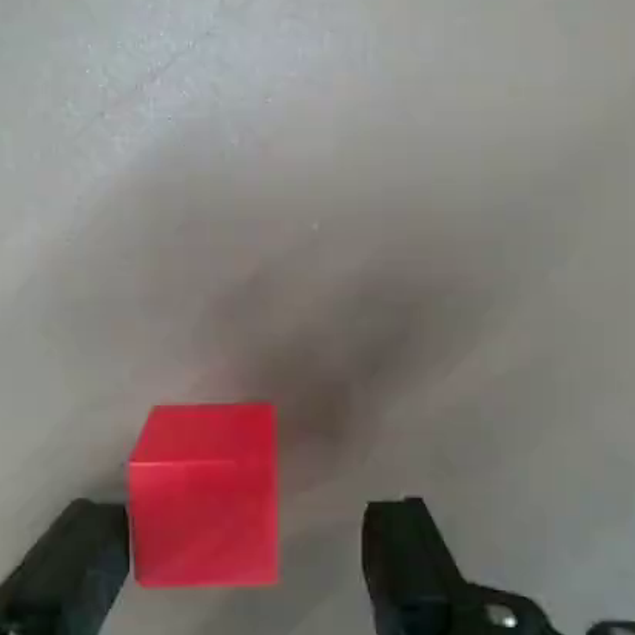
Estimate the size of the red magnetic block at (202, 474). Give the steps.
Actual size: about 4.6 cm
Edge pixels: (201, 406), (204, 585)
Size in pixels = sqrt((204 - 201)^2 + (585 - 406)^2) = 179 px
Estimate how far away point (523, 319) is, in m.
0.17
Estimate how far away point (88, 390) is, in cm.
16.8
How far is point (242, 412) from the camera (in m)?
0.16
